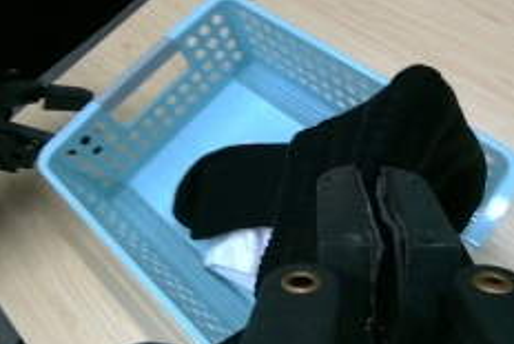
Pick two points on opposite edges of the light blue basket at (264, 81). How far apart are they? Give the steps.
Actual size: about 21.8 cm
Edge pixels: (126, 266), (274, 15)
Size in the image = sqrt((274 - 126)^2 + (266 - 15)^2) = 291 px
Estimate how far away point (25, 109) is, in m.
0.50
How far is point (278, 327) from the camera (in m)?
0.06
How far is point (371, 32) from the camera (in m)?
0.47
